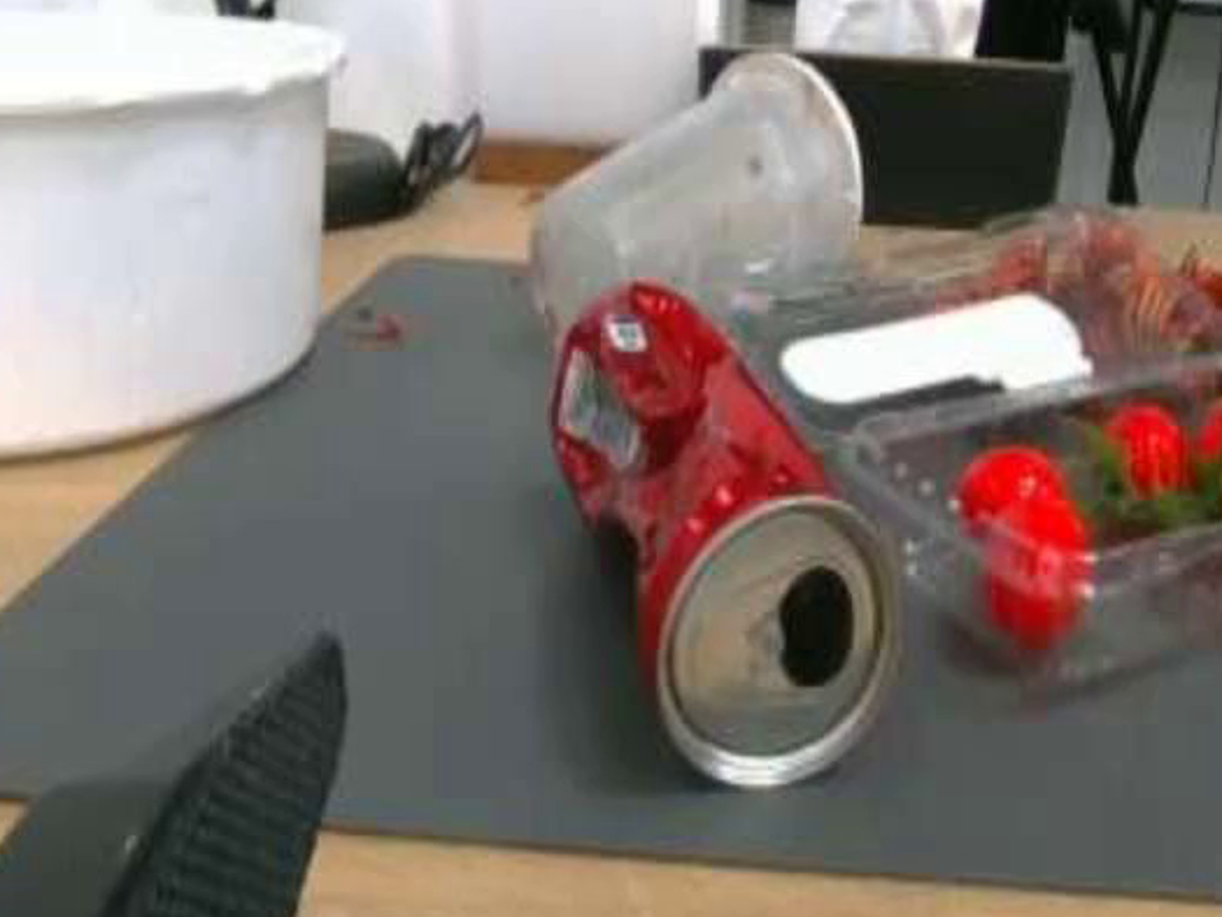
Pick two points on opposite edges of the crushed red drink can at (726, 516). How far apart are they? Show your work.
Actual span ≈ 13.2 cm
Endpoints: (632, 284), (827, 766)
Span in pixels = √((827 − 632)² + (766 − 284)²) = 520 px
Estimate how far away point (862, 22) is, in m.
0.73
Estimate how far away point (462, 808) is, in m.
0.24
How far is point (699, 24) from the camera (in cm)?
76.8
